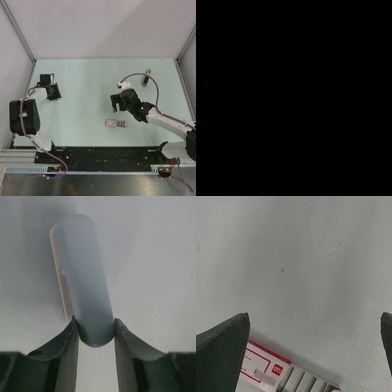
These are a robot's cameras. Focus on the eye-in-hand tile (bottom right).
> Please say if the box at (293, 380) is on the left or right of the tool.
left
